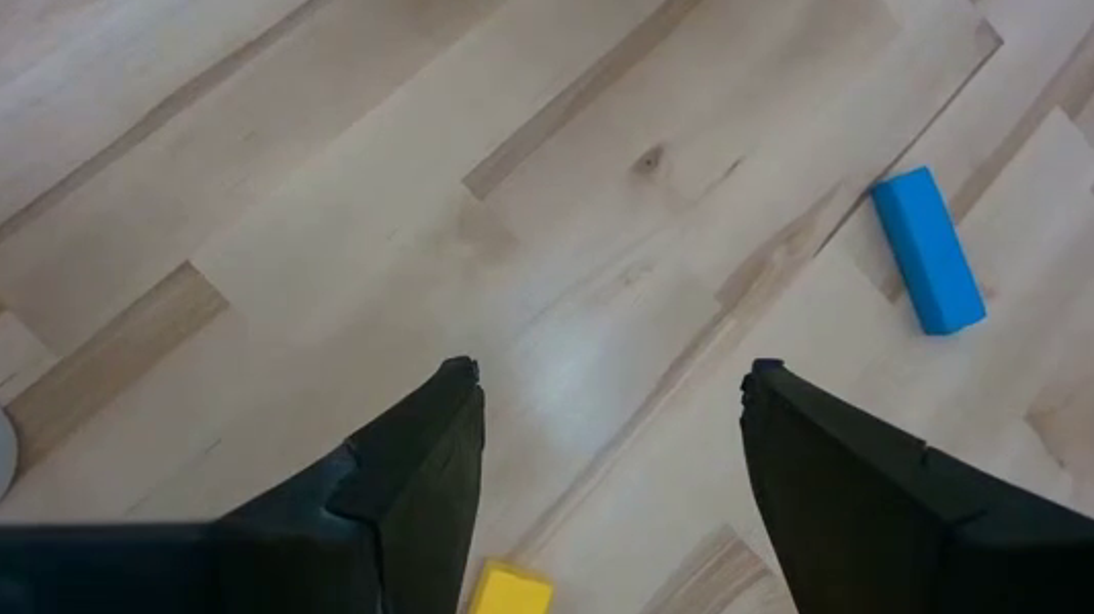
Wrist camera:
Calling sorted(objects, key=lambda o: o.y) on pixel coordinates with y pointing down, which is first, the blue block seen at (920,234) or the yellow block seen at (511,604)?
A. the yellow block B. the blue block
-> B.
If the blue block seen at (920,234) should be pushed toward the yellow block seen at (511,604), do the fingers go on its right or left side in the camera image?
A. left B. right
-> B.
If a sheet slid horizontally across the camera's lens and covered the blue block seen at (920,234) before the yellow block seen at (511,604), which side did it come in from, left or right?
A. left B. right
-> B.
